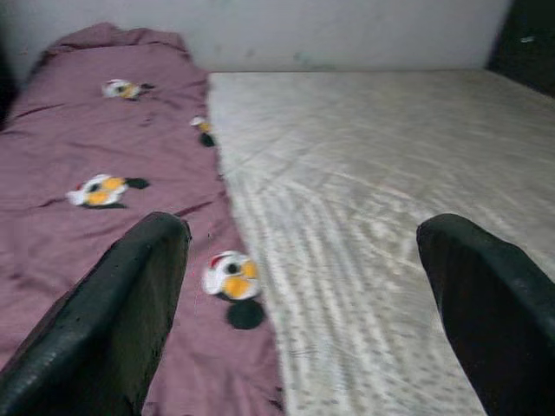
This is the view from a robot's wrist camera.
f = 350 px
Of the surface at x=37, y=204 and the surface at x=404, y=391, which has the smaller depth? The surface at x=404, y=391.
Of the surface at x=98, y=282 and the surface at x=119, y=58, which has the smaller depth? The surface at x=98, y=282.
Of the surface at x=55, y=157 and the surface at x=133, y=96, which has the smaller depth? The surface at x=55, y=157.
